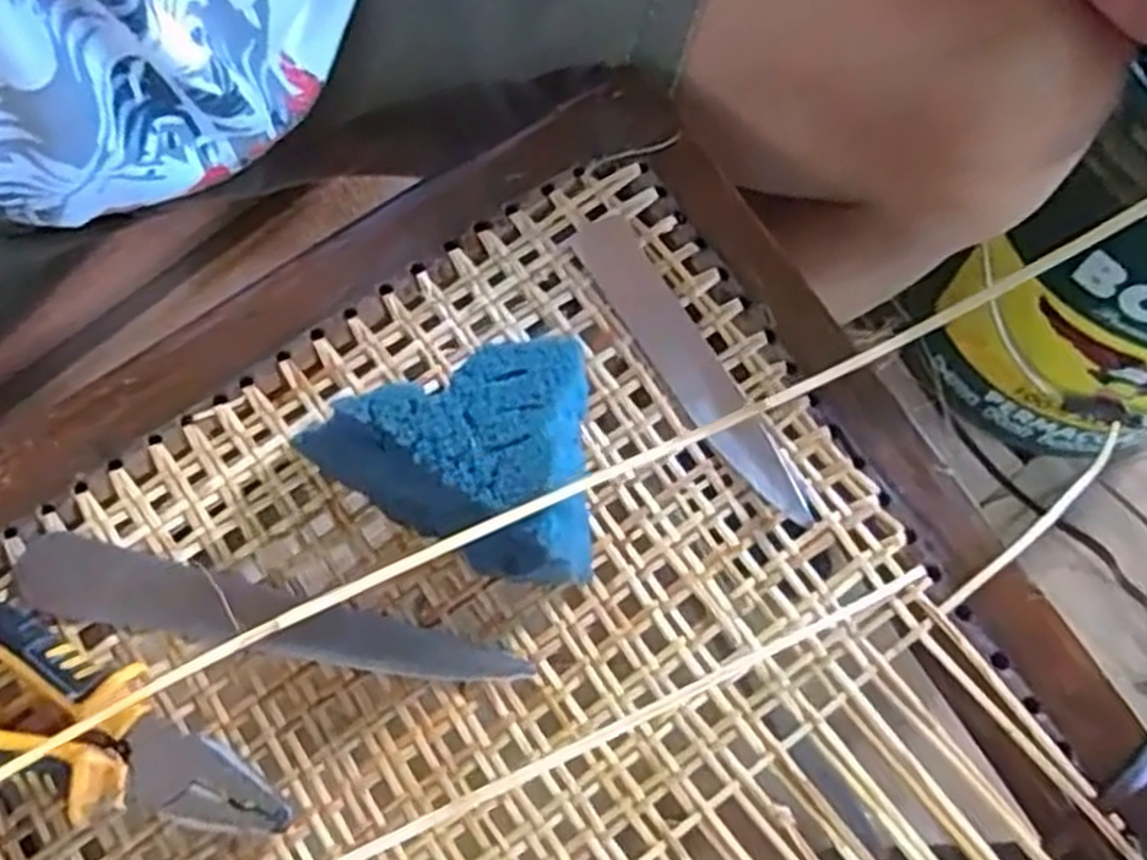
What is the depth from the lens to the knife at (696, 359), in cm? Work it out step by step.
Opposite edges: (591, 222), (797, 524)
Physical span parallel to the image plane ≈ 13.8 cm
Span in pixels = √((797 - 591)² + (524 - 222)²) = 366 px
Focal length ≈ 940 px
Distance = focal length · physical span / span in pixels = 940 · 13.8 / 366 = 35.4 cm
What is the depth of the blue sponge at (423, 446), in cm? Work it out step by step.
Opposite edges: (291, 442), (584, 442)
Physical span parallel to the image plane ≈ 9.9 cm
Span in pixels = 584 - 291 = 293 px
Distance = focal length · physical span / span in pixels = 940 · 9.9 / 293 = 31.8 cm
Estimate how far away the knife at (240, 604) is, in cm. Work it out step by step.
Opposite edges: (17, 562), (531, 676)
Physical span parallel to the image plane ≈ 18.5 cm
Span in pixels = √((531 - 17)² + (676 - 562)²) = 526 px
Distance = focal length · physical span / span in pixels = 940 · 18.5 / 526 = 33.1 cm
